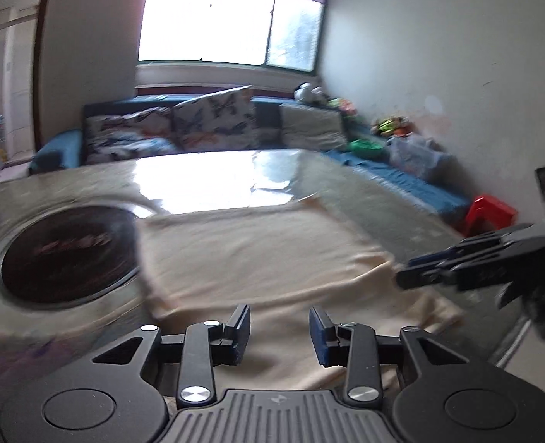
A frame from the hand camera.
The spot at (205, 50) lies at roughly 2.53m from the camera.
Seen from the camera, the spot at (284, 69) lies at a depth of 2.95m.
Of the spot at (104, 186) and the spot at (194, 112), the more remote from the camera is the spot at (194, 112).
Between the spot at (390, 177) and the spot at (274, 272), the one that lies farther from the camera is the spot at (390, 177).
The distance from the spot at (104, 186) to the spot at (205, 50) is 2.71m.
